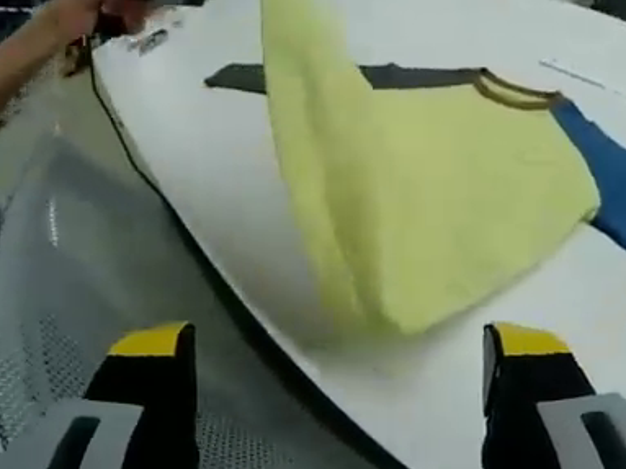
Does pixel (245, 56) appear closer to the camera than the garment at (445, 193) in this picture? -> No.
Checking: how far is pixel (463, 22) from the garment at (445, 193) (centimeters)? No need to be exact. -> Approximately 56 centimeters.
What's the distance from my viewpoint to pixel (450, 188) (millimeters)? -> Approximately 290 millimeters.
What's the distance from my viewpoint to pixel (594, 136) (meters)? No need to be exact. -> Approximately 0.30 meters.
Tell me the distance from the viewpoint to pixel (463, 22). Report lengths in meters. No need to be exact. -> Approximately 0.59 meters.
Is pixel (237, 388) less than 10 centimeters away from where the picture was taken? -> No.
